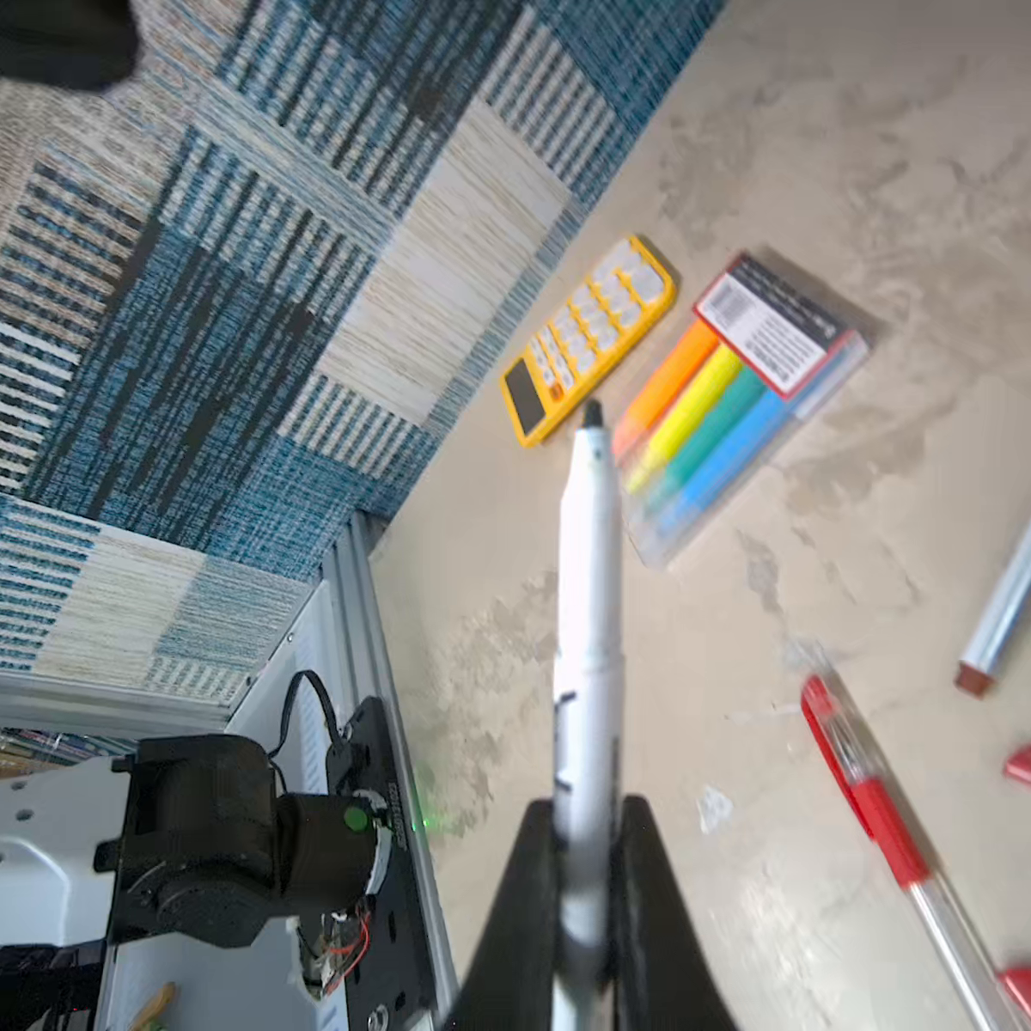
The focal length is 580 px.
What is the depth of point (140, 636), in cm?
59.0
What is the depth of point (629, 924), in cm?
6.9
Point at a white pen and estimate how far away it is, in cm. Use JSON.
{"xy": [591, 506], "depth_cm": 7.7}
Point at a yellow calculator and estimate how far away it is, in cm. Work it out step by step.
Pixel: (625, 295)
Edges: (511, 417), (657, 260)
Size in the image = √((657 − 511)² + (417 − 260)²) = 214 px
Real size ≈ 13.9 cm
Depth = focal length × real size / size in the image = 580 × 13.9 / 214 = 37.7 cm
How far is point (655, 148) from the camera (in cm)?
43.4
